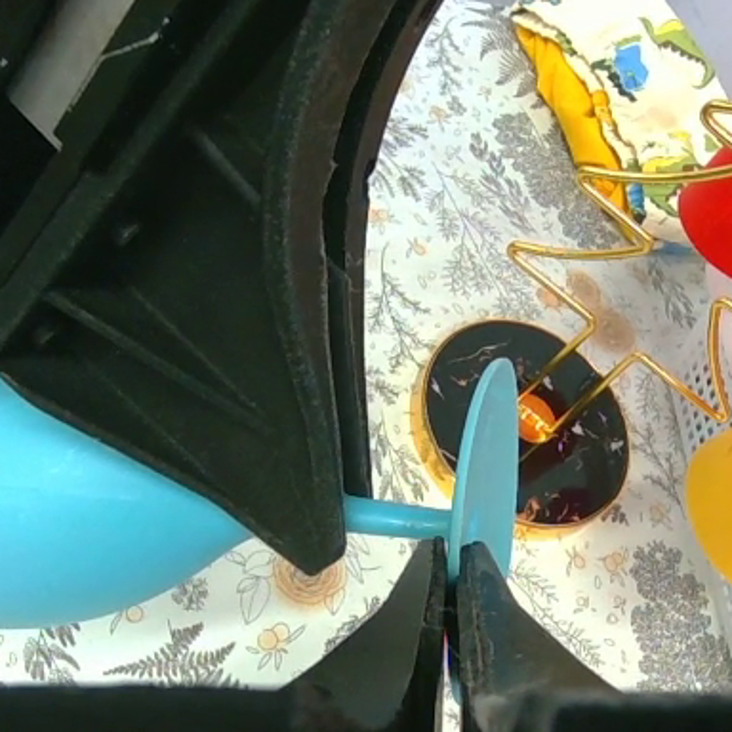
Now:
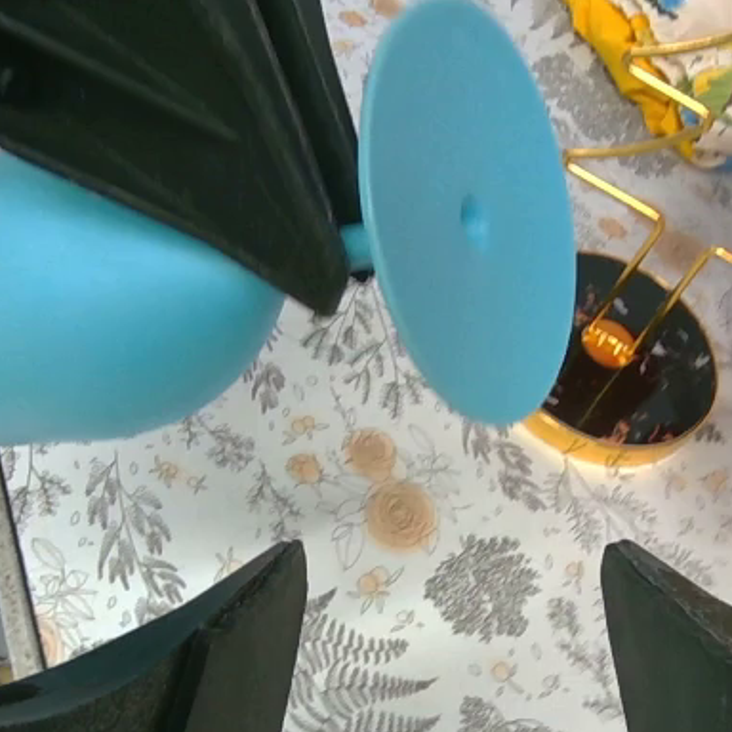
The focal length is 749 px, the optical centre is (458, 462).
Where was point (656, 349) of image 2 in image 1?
[575, 429]
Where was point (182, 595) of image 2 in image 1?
[74, 638]
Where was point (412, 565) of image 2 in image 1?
[314, 623]
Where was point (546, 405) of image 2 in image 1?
hidden
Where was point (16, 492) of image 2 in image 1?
out of view
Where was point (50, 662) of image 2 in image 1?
out of view
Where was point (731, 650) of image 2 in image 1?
on the gripper
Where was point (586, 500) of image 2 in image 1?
hidden
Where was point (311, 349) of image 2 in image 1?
hidden
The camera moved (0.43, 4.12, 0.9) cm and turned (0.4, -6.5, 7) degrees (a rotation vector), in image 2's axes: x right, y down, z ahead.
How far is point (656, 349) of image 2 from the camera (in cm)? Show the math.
Match in image 1: (575, 429)
Lens distortion: small
Corrected for the turn = (575, 429) rotated by (-0.4, 6.5, -7) degrees = (659, 414)
Disparity in y = 414 - 349 = 65 px
Pixels from centre = 414 - 462 = -48 px
Depth = (focal length × move down - pixels from centre × move ahead) / disparity = (749 × 4.12 - (-48) × 0.9) / 65 = (3085.88 - (-43.2)) / 65 = 3129.08 / 65 = 48.1 cm
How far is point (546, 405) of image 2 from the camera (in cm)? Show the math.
Match in image 1: hidden, so can't triangulate
Estimated depth ≈ 43.8 cm
